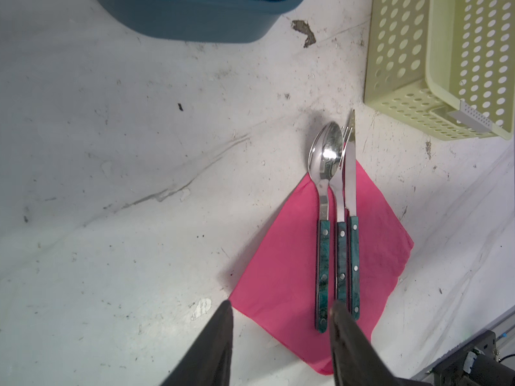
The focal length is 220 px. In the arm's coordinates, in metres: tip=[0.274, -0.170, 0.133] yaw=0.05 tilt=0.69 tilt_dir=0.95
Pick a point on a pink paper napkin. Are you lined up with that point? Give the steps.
Pink paper napkin: pixel (273, 295)
Where the gripper would land if it went straight down: (223, 257)
Gap right in the image ≈ 0.046 m
Gap up in the image ≈ -0.038 m
Image right, in the arm's axes = (cos(yaw), sin(yaw)) = (cos(0.05), sin(0.05)) = (0.999, 0.050)
Image up, in the arm's axes = (-sin(yaw), cos(yaw)) = (-0.050, 0.999)
Move = gap right × image right + gap up × image up = 0.046 × (0.999, 0.050) + (-0.038) × (-0.050, 0.999) = (0.048, -0.036) m
Target = tip + move = (0.274, -0.170) + (0.048, -0.036) = (0.322, -0.206) m
Distance to move = √(0.048² + (-0.036)²) = 0.060 m
Lined up (within 0.02 m)? 0.060 ≥ 0.02, so no
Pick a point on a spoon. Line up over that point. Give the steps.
Spoon: pixel (325, 157)
Where the gripper would land if it went straight down: (223, 257)
Gap right in the image ≈ 0.097 m
Gap up in the image ≈ 0.090 m
Image right, in the arm's axes = (cos(yaw), sin(yaw)) = (cos(0.05), sin(0.05)) = (0.999, 0.050)
Image up, in the arm's axes = (-sin(yaw), cos(yaw)) = (-0.050, 0.999)
Move = gap right × image right + gap up × image up = 0.097 × (0.999, 0.050) + 0.090 × (-0.050, 0.999) = (0.092, 0.095) m
Target = tip + move = (0.274, -0.170) + (0.092, 0.095) = (0.366, -0.075) m
Distance to move = √(0.092² + 0.095²) = 0.132 m
Lined up to begin with (within 0.02 m)? 0.132 ≥ 0.02, so no
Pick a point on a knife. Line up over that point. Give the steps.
Knife: pixel (351, 145)
Where the gripper would land if it went straight down: (223, 257)
Gap right in the image ≈ 0.148 m
Gap up in the image ≈ 0.111 m
Image right, in the arm's axes = (cos(yaw), sin(yaw)) = (cos(0.05), sin(0.05)) = (0.999, 0.050)
Image up, in the arm's axes = (-sin(yaw), cos(yaw)) = (-0.050, 0.999)
Move = gap right × image right + gap up × image up = 0.148 × (0.999, 0.050) + 0.111 × (-0.050, 0.999) = (0.142, 0.118) m
Target = tip + move = (0.274, -0.170) + (0.142, 0.118) = (0.416, -0.052) m
Distance to move = √(0.142² + 0.118²) = 0.185 m
Lined up to begin with (within 0.02 m)? 0.185 ≥ 0.02, so no
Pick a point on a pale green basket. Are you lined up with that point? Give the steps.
Pale green basket: pixel (443, 65)
Where the gripper would land if it went straight down: (223, 257)
Gap right in the image ≈ 0.352 m
Gap up in the image ≈ 0.259 m
Image right, in the arm's axes = (cos(yaw), sin(yaw)) = (cos(0.05), sin(0.05)) = (0.999, 0.050)
Image up, in the arm's axes = (-sin(yaw), cos(yaw)) = (-0.050, 0.999)
Move = gap right × image right + gap up × image up = 0.352 × (0.999, 0.050) + 0.259 × (-0.050, 0.999) = (0.339, 0.276) m
Target = tip + move = (0.274, -0.170) + (0.339, 0.276) = (0.613, 0.106) m
Distance to move = √(0.339² + 0.276²) = 0.437 m
Lined up (within 0.02 m)? 0.437 ≥ 0.02, so no
